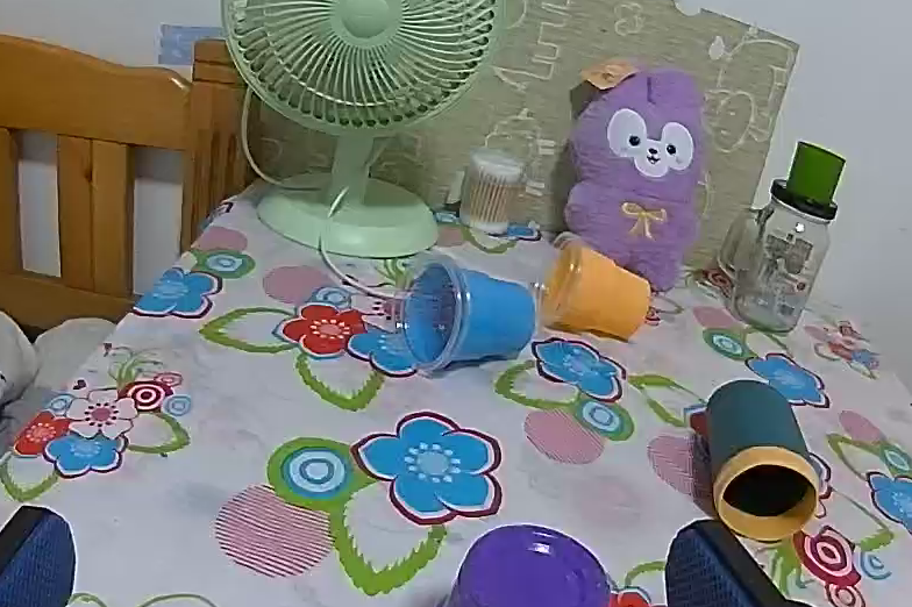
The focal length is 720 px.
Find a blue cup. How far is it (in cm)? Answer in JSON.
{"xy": [467, 315], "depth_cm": 45.0}
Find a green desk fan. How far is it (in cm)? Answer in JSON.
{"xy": [360, 54], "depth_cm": 51.4}
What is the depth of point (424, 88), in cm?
54.8
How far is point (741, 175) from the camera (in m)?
0.717
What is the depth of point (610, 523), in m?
0.369
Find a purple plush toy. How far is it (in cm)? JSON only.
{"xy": [639, 170], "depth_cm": 64.3}
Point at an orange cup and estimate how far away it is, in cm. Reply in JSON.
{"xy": [595, 288], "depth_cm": 53.5}
